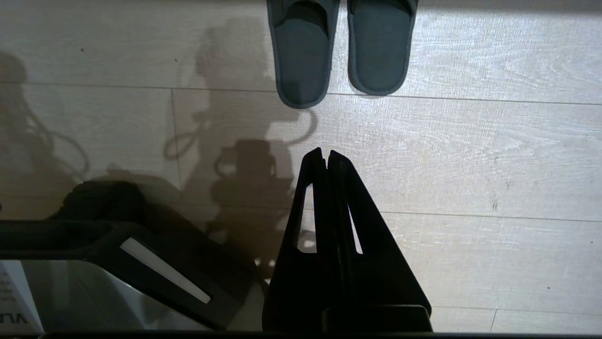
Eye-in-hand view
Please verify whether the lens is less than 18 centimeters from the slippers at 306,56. No.
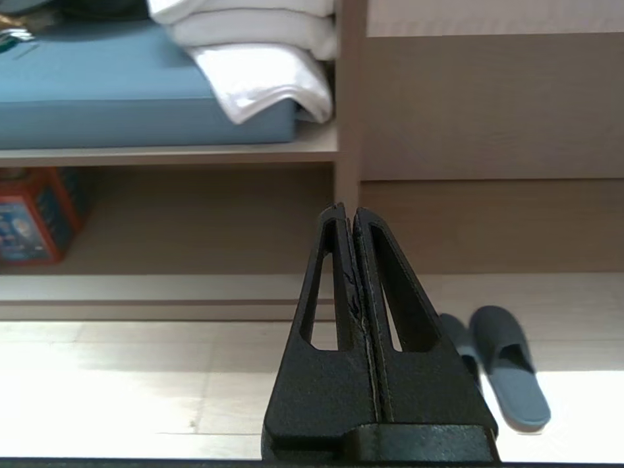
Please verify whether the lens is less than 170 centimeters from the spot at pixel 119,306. Yes.
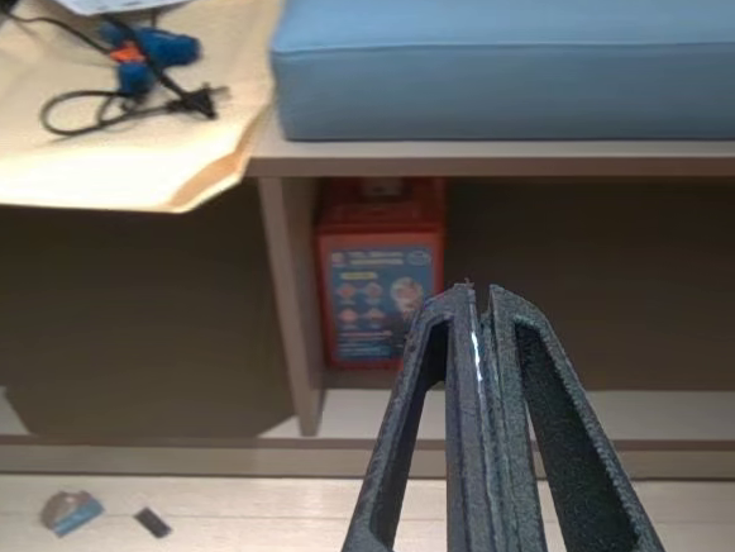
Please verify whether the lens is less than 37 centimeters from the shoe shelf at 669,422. No.
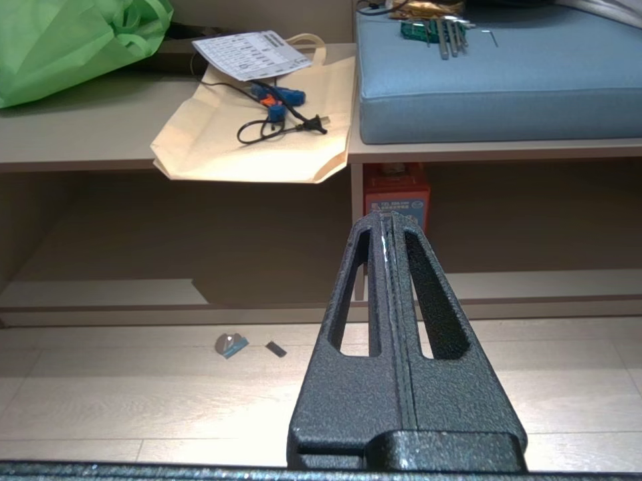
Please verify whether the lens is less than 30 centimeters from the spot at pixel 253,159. No.
